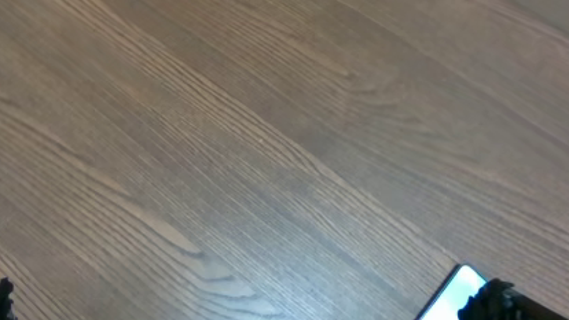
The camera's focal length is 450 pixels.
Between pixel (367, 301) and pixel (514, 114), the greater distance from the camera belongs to pixel (514, 114).
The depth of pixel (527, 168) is twenty-two inches.
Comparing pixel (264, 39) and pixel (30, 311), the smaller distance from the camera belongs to pixel (30, 311).
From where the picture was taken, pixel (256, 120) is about twenty inches away.
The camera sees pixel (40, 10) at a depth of twenty inches.
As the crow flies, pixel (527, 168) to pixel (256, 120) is thirteen inches.
